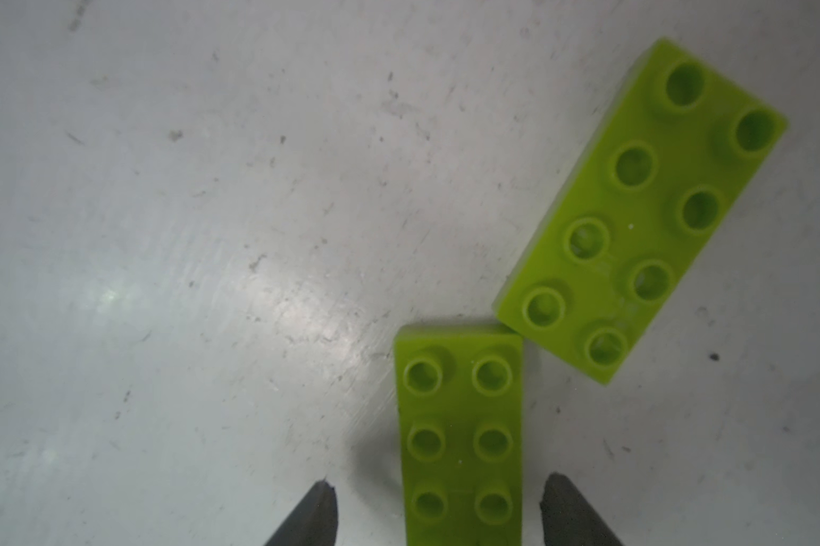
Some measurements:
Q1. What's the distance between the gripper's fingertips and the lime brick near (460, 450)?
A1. 0.018 m

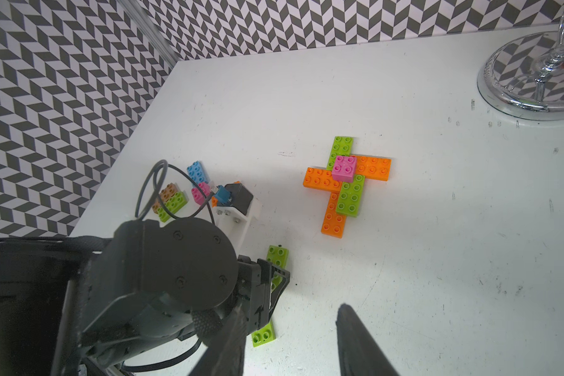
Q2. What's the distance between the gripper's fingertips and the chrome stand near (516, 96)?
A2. 0.406 m

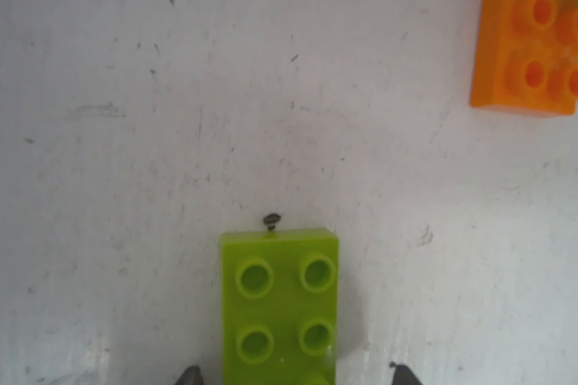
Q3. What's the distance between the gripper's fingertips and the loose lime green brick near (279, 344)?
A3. 0.014 m

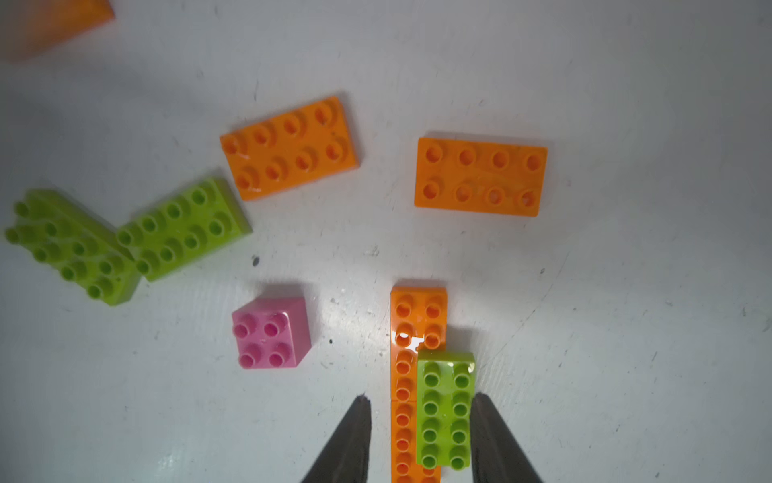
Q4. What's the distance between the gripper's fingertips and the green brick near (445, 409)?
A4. 0.065 m

